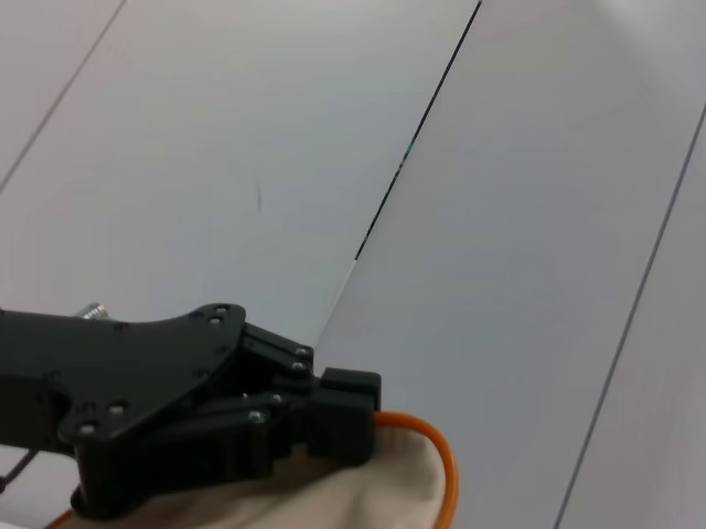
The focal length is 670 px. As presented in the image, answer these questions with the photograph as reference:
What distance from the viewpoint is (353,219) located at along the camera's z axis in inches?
35.80

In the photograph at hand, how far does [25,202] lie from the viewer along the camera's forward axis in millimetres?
674

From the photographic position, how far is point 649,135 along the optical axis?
0.705 metres

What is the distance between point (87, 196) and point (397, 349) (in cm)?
38.1

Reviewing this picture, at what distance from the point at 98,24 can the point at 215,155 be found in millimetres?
181

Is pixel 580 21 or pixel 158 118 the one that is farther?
pixel 580 21

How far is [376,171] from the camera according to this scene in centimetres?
92.7

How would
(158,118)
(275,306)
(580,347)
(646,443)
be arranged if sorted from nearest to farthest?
1. (646,443)
2. (580,347)
3. (158,118)
4. (275,306)

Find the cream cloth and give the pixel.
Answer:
(364,489)

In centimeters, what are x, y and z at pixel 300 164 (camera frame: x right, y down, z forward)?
(-7.7, -13.0, 85.6)

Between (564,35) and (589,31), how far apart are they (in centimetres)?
3.5

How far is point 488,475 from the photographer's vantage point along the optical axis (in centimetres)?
63.7

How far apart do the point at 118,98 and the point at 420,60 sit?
435mm

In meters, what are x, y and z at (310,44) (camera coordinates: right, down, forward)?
(-0.064, -0.283, 0.855)

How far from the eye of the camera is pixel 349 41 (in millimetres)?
890

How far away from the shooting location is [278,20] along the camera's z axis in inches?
32.64

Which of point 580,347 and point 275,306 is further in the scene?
point 275,306

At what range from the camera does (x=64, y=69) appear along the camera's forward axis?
684 millimetres
